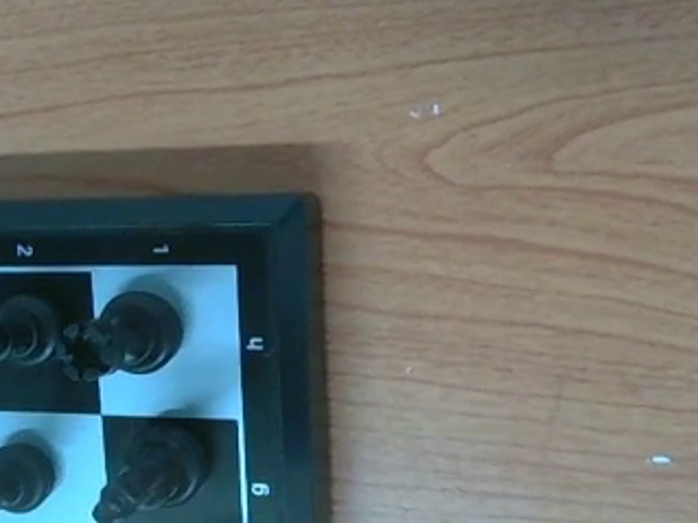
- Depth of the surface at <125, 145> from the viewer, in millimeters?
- I'd estimate 197 millimeters.
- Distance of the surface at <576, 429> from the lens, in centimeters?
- Around 18.1 centimeters.
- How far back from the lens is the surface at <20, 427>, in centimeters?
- Around 19.0 centimeters.
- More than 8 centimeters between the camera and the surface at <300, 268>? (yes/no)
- Yes.
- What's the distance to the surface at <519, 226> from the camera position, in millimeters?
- 181 millimeters.
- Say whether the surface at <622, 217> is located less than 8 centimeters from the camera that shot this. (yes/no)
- No.
